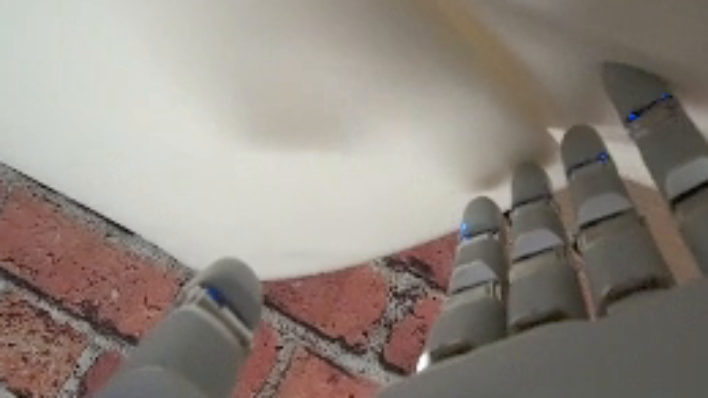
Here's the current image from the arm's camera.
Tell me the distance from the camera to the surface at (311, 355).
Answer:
Around 47.3 cm.
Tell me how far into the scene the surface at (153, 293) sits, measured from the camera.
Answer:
It's 51.2 cm away.
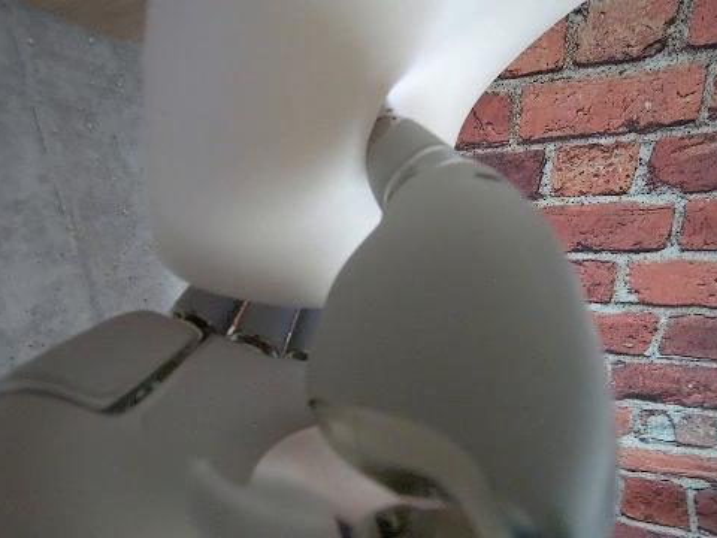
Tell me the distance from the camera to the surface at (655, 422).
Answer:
Around 51.0 cm.
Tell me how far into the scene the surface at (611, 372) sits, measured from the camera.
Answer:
It's 50.2 cm away.
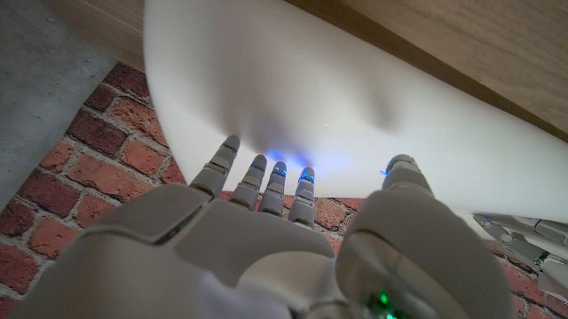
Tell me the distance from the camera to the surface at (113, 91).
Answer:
Around 45.1 cm.
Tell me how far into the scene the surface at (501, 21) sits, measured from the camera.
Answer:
It's 12.5 cm away.
